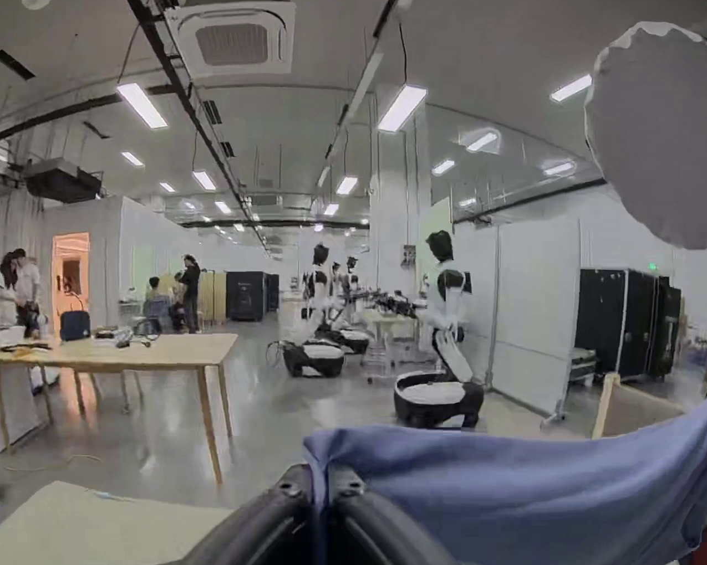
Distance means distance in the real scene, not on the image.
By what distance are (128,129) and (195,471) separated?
7802 mm

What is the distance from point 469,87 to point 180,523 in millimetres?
7049

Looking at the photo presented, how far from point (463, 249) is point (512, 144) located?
534.8 cm

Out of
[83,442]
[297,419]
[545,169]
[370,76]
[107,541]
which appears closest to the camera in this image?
[107,541]

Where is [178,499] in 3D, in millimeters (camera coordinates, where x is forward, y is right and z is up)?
(1184, -899, -1110)

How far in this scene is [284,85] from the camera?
542.0cm

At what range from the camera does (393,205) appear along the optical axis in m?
5.881

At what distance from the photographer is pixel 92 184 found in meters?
4.928

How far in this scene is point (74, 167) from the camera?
4.224 m

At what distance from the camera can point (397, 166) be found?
587.8cm

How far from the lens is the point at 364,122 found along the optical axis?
634.1 cm

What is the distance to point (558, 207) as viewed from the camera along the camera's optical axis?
22.878ft

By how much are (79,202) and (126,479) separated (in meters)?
6.678

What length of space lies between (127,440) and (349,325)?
369.0 centimetres

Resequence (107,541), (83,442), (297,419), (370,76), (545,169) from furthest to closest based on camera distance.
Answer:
(545,169), (370,76), (297,419), (83,442), (107,541)

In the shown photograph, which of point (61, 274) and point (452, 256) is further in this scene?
point (61, 274)

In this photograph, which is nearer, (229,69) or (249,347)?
(229,69)

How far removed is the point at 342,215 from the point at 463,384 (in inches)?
256.01

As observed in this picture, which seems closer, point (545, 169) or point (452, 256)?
point (452, 256)

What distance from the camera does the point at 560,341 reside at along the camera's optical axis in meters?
2.313

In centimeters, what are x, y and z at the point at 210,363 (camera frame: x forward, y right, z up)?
(133.5, -66.5, -36.7)

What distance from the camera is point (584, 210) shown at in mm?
6134

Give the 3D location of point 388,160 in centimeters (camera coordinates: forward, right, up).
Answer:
(587.1, 70.2, 236.4)
